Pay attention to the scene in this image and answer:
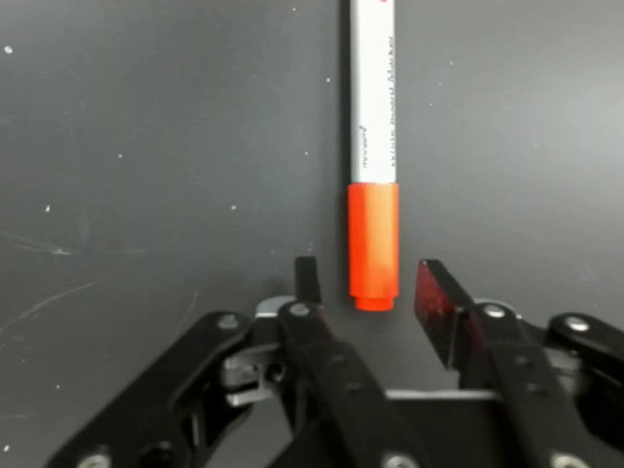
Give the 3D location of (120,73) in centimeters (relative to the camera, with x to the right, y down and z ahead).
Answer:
(-7.2, -6.1, 17.7)

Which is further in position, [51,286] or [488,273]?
[488,273]

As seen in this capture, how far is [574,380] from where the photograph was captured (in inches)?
4.72

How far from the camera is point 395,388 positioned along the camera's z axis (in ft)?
0.67

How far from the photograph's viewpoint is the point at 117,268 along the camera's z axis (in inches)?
7.13

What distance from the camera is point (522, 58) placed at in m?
0.20

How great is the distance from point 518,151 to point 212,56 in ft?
0.43

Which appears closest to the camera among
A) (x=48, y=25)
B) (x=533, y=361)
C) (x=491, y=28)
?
(x=533, y=361)

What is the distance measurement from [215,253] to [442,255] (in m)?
0.09

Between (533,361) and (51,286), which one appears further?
(51,286)

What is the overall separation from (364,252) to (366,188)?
0.02 metres

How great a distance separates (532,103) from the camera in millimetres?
206

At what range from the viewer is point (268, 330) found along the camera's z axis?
0.13 meters

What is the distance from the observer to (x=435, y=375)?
207 millimetres

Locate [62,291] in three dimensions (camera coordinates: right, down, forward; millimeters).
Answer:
(-96, 22, 178)

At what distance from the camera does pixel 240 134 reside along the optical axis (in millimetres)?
186

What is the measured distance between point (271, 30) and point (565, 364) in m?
0.15
